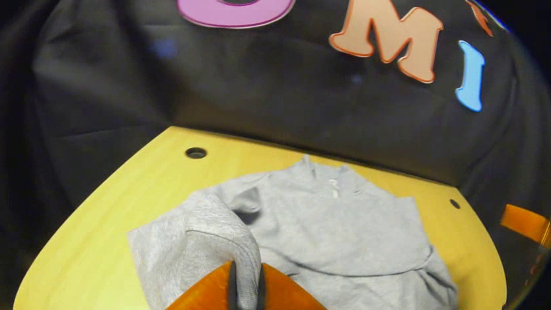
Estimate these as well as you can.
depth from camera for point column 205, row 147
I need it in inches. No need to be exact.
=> 19 in
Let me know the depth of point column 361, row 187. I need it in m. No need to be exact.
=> 0.43 m
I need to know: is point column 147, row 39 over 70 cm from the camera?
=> No
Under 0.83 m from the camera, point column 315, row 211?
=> Yes
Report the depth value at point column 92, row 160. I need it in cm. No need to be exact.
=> 46 cm
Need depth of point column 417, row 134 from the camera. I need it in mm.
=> 496 mm
